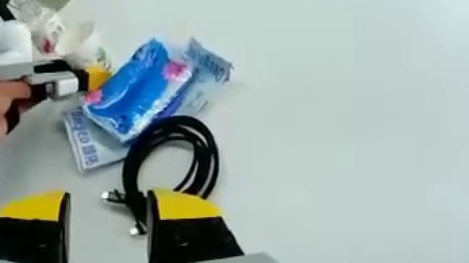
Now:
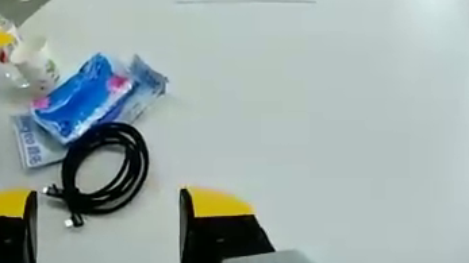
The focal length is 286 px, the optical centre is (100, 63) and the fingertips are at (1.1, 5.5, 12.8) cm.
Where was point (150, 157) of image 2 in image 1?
[219, 153]
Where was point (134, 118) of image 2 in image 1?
[198, 109]
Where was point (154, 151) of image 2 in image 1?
[222, 145]
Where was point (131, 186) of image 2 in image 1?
[202, 188]
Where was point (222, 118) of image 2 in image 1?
[292, 104]
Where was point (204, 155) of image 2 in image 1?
[277, 148]
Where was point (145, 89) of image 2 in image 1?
[207, 76]
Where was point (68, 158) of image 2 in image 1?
[128, 158]
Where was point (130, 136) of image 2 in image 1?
[196, 131]
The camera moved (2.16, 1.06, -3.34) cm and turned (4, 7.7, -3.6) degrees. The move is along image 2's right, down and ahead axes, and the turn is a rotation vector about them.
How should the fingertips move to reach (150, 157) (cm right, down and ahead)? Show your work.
Match in image 1: (219, 153)
Lens distortion: too large to triangulate
Estimated depth ≈ 29.1 cm
Right of the camera ≈ 5.4 cm
Down from the camera ≈ 10.2 cm
Offset = (right, down, depth) − fingertips = (5.4, 10.2, 29.1) − (1.1, 5.5, 12.8) = (4.3, 4.7, 16.3) cm
Is that point where the fingertips would close? no
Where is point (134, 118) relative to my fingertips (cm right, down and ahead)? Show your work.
Match in image 1: (198, 109)
Lens distortion: too large to triangulate
Estimated depth ≈ 33.7 cm
Right of the camera ≈ 4.1 cm
Down from the camera ≈ 6.6 cm
Offset = (right, down, depth) − fingertips = (4.1, 6.6, 33.7) − (1.1, 5.5, 12.8) = (3.0, 1.1, 20.9) cm
Is that point where the fingertips would close? no
